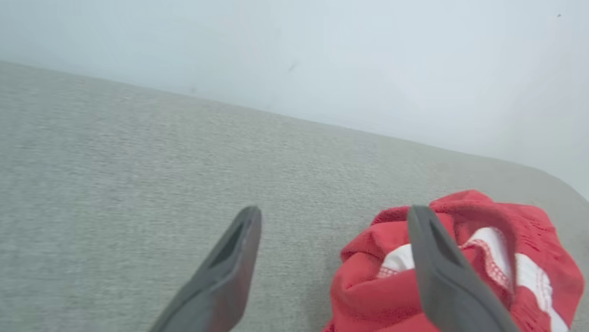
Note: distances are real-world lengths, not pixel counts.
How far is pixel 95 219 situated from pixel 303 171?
15.2 cm

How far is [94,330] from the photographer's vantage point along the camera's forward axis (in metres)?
0.150

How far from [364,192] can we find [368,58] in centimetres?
29.8

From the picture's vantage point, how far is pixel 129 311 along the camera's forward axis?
6.33 inches

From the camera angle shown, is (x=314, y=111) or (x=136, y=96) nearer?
(x=136, y=96)

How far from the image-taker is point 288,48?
0.504 metres

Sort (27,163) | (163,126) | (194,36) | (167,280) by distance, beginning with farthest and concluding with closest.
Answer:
(194,36) → (163,126) → (27,163) → (167,280)

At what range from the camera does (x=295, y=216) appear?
247mm

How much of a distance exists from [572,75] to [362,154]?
503 mm

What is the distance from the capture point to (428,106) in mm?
601

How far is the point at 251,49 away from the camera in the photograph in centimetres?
49.6

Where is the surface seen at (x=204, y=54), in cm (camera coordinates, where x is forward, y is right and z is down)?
(48.6, -11.0, -13.8)

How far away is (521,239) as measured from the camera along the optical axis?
0.518 ft

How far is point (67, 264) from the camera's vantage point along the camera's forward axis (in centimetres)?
17.0

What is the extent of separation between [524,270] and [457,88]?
50.9 centimetres

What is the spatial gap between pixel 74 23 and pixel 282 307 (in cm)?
41.3

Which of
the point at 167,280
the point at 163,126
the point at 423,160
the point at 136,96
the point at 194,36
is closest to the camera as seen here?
the point at 167,280

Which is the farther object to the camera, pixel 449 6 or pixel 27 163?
pixel 449 6

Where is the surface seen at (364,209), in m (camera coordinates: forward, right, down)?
(0.279, 0.055, 0.033)

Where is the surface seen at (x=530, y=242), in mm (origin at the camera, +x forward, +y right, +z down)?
(160, 112, 36)

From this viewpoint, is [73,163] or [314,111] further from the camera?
[314,111]

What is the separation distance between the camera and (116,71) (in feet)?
1.562

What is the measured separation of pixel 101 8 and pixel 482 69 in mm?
530
